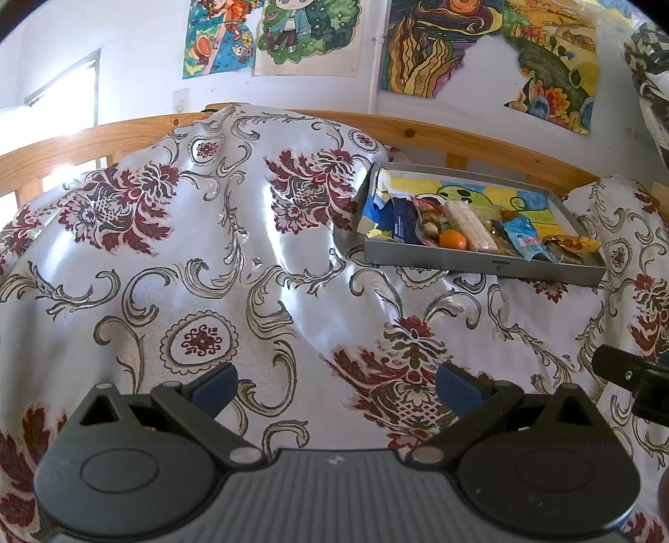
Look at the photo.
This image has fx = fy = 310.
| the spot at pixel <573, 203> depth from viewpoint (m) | 0.443 |
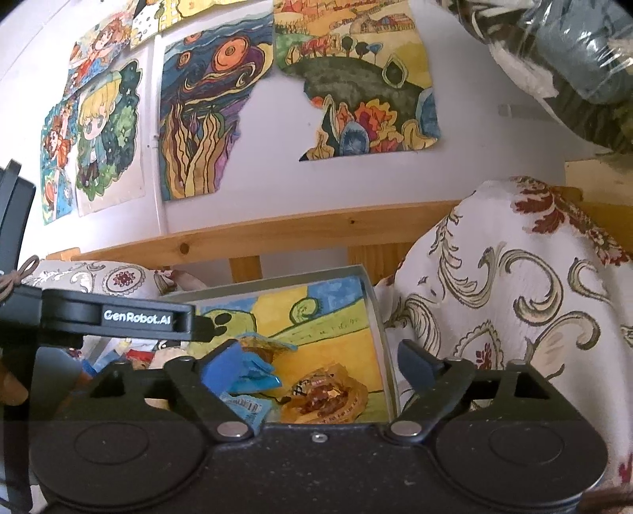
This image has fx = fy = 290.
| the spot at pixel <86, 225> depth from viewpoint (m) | 0.568 |
